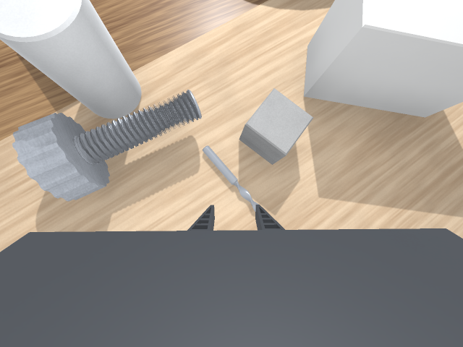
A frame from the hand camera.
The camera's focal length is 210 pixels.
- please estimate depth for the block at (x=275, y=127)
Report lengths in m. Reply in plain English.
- The z-distance from the camera to the block at (x=275, y=127) is 0.129 m.
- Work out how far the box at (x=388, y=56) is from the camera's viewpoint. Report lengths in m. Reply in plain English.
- The z-distance from the camera to the box at (x=388, y=56) is 0.118 m.
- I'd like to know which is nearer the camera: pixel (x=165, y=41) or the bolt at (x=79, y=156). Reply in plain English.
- Measured from the camera, the closer of pixel (x=165, y=41) and the bolt at (x=79, y=156) is the bolt at (x=79, y=156).
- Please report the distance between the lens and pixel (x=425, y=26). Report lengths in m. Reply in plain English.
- In camera coordinates, pixel (x=425, y=26) has a depth of 0.105 m.
